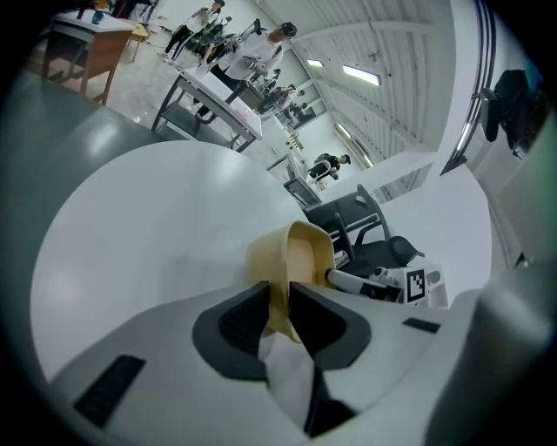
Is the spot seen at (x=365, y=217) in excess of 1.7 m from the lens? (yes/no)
no
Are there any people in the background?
Yes, there are several people in the background.
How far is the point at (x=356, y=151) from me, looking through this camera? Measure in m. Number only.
4.13
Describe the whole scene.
A gripper with black fingers is at a pale yellow container on a round white surface. Behind it is a large, bright indoor space with desks, equipment and several people. Long lights hang from a white ceiling, and the view is curved as if through a fisheye lens.
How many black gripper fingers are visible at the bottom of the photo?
Two black gripper fingers are visible.
